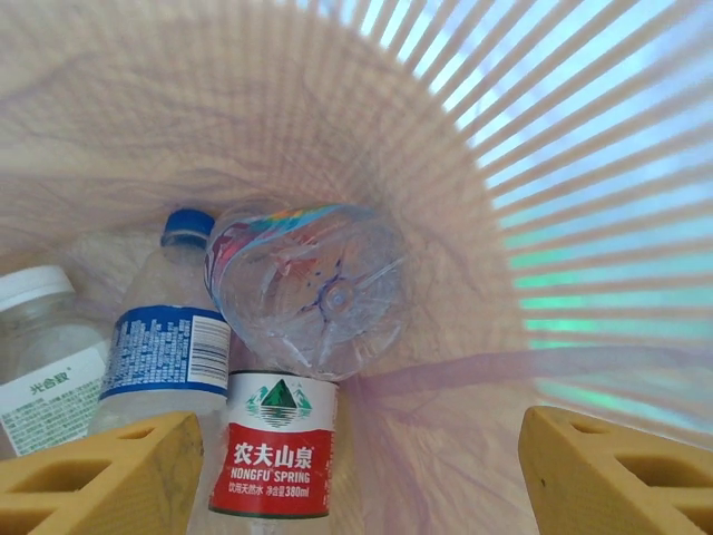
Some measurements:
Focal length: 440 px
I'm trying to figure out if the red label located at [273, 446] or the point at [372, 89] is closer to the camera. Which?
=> point at [372, 89]
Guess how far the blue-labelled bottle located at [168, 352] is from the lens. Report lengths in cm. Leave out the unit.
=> 19.7
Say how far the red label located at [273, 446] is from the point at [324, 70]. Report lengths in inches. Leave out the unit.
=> 6.5
